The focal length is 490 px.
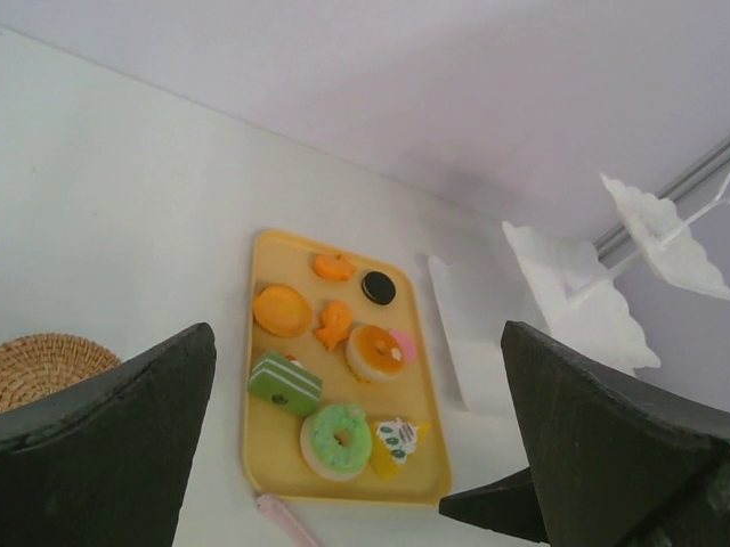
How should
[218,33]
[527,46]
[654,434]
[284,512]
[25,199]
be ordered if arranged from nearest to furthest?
[654,434] < [284,512] < [25,199] < [218,33] < [527,46]

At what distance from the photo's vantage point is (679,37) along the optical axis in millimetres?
687

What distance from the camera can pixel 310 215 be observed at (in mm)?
659

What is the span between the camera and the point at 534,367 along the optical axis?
0.12 metres

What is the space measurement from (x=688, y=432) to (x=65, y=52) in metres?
0.74

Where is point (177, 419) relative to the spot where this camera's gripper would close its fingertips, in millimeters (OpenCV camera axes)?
(-43, 17, -32)

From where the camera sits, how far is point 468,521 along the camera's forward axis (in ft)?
1.07

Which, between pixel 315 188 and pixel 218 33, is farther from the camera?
pixel 315 188

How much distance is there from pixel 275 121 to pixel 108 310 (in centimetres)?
39.5

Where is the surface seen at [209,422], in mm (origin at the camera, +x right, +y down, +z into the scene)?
(-134, 128, 419)

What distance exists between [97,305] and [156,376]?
375 mm

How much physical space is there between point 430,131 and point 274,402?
1.645 feet

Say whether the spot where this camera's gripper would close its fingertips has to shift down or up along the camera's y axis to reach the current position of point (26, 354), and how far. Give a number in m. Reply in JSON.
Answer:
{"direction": "down", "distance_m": 0.031}

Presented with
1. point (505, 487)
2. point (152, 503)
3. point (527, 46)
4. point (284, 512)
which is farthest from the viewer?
point (527, 46)

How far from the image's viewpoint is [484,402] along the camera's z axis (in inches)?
23.80

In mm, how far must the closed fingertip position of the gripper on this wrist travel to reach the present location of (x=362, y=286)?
468

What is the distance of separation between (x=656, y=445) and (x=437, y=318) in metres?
0.60

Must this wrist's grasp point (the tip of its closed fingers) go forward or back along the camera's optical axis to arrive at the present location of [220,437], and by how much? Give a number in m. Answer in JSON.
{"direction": "forward", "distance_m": 0.267}

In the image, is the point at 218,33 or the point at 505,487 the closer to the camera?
the point at 505,487

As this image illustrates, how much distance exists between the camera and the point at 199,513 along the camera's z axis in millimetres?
372

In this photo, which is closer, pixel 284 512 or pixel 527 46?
pixel 284 512

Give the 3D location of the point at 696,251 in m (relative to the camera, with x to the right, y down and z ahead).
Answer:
(0.371, -0.025, 0.545)

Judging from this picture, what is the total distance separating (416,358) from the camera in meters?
0.59

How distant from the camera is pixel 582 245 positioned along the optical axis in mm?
690

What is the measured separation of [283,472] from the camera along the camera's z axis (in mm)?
424

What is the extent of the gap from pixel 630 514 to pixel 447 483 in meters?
0.46

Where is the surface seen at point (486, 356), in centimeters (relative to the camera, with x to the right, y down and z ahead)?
(16.4, 11.2, 66.4)
